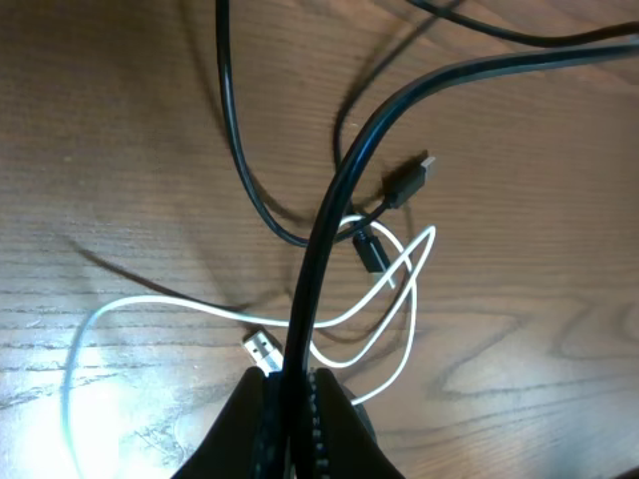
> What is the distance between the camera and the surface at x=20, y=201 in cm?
16.7
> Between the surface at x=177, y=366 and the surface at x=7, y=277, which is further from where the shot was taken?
surface at x=177, y=366
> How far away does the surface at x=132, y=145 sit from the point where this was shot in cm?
18.6
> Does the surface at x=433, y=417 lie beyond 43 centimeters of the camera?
no
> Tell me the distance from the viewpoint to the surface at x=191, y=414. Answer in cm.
22.0
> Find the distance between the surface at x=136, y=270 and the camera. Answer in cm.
19.5
